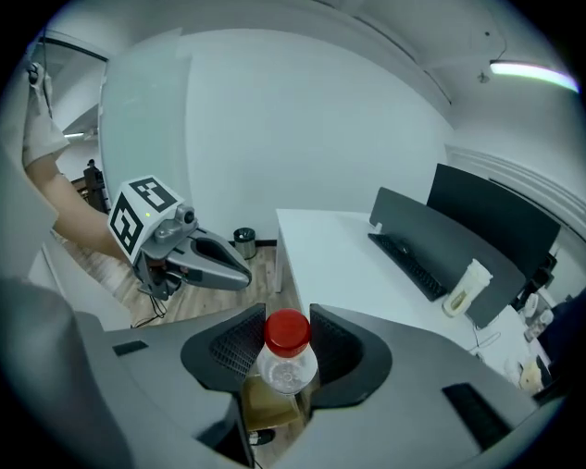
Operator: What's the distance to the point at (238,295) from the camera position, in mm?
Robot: 1144
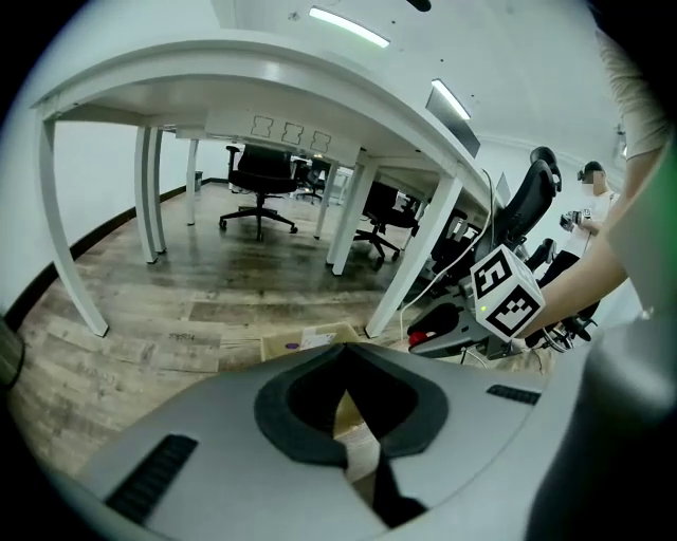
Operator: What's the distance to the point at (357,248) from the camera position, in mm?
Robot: 1615
